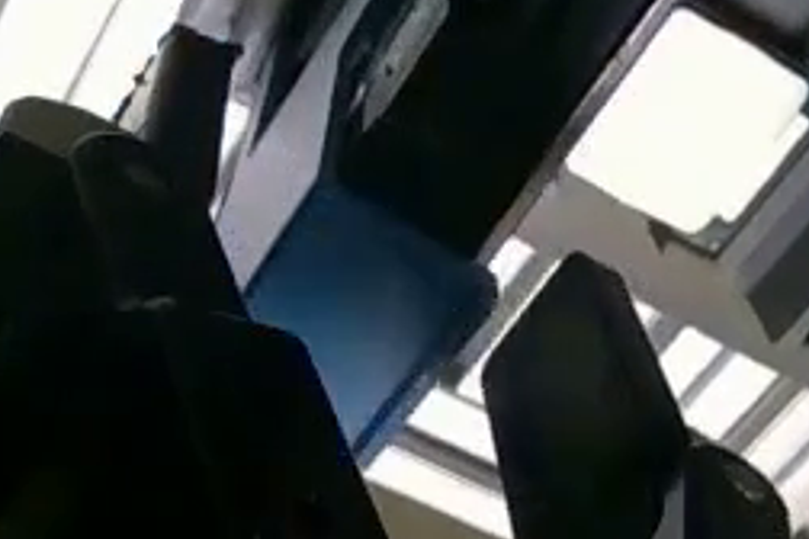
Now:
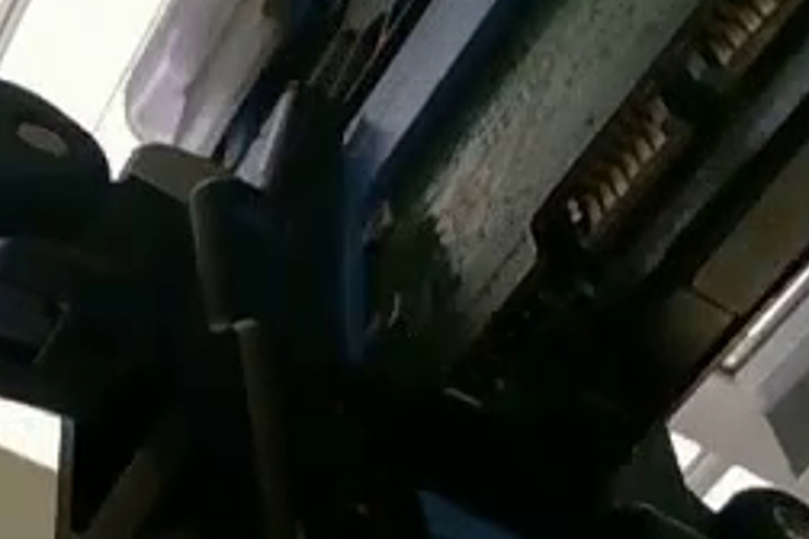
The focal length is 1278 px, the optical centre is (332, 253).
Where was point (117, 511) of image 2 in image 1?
on the gripper
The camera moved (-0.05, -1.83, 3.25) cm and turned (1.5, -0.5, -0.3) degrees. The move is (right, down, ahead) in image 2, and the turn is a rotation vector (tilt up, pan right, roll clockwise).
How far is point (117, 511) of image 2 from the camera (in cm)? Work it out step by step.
Match in image 1: it moves with the camera, so can't triangulate
Estimated depth ≈ 10.0 cm
